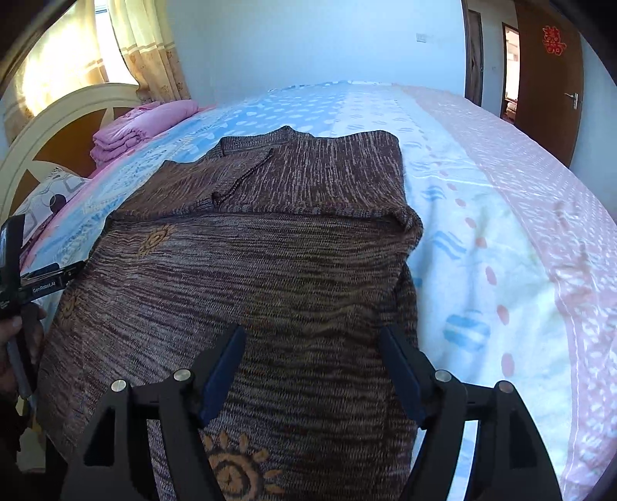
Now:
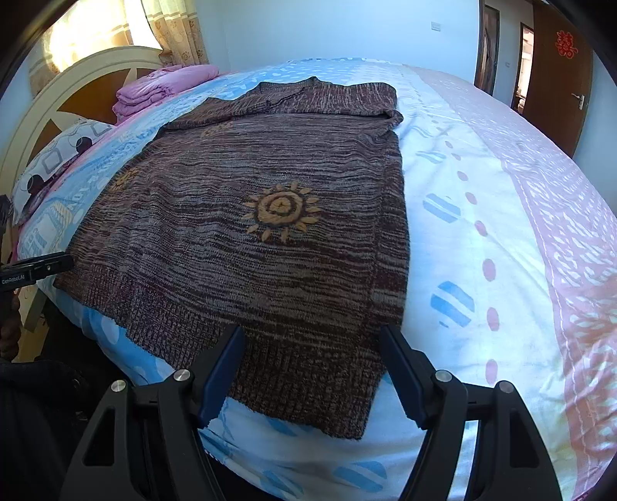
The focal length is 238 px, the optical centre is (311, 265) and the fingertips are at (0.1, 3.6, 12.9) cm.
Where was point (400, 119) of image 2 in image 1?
[418, 235]
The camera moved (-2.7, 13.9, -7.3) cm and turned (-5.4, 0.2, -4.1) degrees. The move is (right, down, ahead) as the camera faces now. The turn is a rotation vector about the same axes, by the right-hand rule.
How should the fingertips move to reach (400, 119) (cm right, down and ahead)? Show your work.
In image 1: (418, 235)
Lens distortion: too large to triangulate
Depth by eye ≈ 23.0 cm
Right of the camera ≈ 10.6 cm
Down from the camera ≈ -17.4 cm
Offset = (right, down, depth) - fingertips = (10.6, -17.4, 23.0) - (0.1, 3.6, 12.9) = (10.5, -21.0, 10.1) cm
If I closed now, would that point be between the fingertips? no
